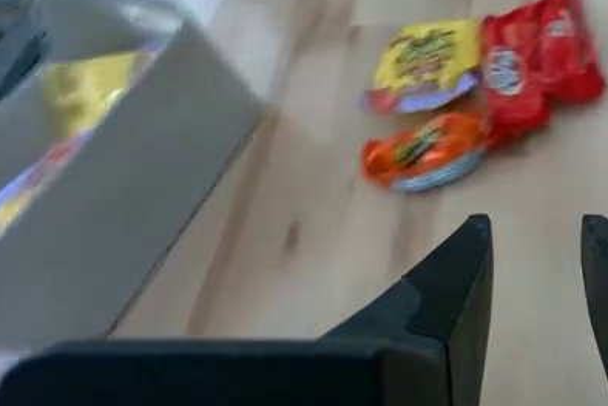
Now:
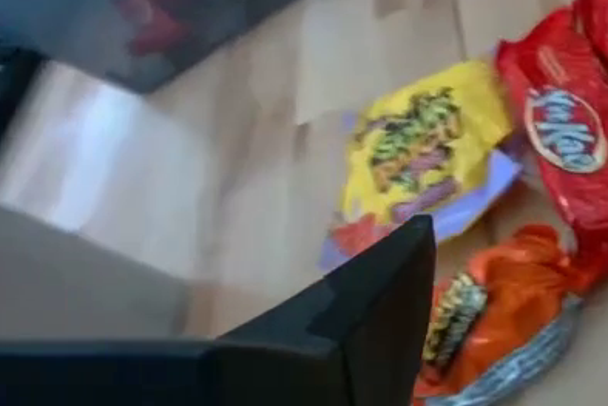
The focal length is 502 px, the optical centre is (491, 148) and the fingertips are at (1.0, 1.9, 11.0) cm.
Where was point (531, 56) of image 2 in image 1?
[503, 27]
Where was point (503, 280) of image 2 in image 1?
[449, 129]
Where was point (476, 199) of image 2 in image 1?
[448, 93]
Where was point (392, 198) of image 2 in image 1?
[404, 82]
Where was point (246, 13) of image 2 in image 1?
out of view
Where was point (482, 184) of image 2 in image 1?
[453, 87]
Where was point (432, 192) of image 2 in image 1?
[426, 84]
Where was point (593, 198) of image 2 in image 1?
[506, 107]
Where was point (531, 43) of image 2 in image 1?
[506, 20]
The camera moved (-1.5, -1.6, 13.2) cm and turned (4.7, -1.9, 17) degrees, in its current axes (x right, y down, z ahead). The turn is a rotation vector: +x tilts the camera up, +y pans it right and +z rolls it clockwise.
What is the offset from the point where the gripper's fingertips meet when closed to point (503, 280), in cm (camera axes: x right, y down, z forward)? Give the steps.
In image 1: (449, 129)
Lens distortion: small
Corrected for the turn = (449, 129) rotated by (-4.7, 1.9, -17) degrees = (468, 180)
Disparity in y = 180 − 280 = -100 px
Pixels from centre = 180 − 148 = 32 px
Depth = (focal length × move down − pixels from centre × move ahead) ÷ disparity = (502 × (-1.6) − 32 × 13.2) ÷ (-100) = (-803.2 − 422.4) ÷ (-100) = -1225.6 ÷ (-100) = 12.3 cm
Right of the camera = (x − centre x) × depth ÷ focal length = (503 − 491) × 12.3 ÷ 502 = 0.3 cm
Down from the camera = (y − centre y) × depth ÷ focal length = (280 − 148) × 12.3 ÷ 502 = 3.2 cm
From the fingertips = (right, down, depth) − fingertips = (0.3, 3.2, 12.3) − (1.0, 1.9, 11.0) = (-0.7, 1.3, 1.3) cm
Is that point where the fingertips would close? maybe
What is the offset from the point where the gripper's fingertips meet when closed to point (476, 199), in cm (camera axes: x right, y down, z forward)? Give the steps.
In image 1: (448, 93)
Lens distortion: small
Corrected for the turn = (448, 93) rotated by (-4.7, 1.9, -17) degrees = (457, 146)
Disparity in y = 146 − 199 = -53 px
Pixels from centre = 146 − 148 = -2 px
Depth = (focal length × move down − pixels from centre × move ahead) ÷ disparity = (502 × (-1.6) − (-2) × 13.2) ÷ (-53) = (-803.2 − (-26.4)) ÷ (-53) = -776.8 ÷ (-53) = 14.7 cm
Right of the camera = (x − centre x) × depth ÷ focal length = (476 − 491) × 14.7 ÷ 502 = -0.4 cm
Down from the camera = (y − centre y) × depth ÷ focal length = (199 − 148) × 14.7 ÷ 502 = 1.5 cm
From the fingertips = (right, down, depth) − fingertips = (-0.4, 1.5, 14.7) − (1.0, 1.9, 11.0) = (-1.4, -0.4, 3.7) cm
Is that point where the fingertips would close? no
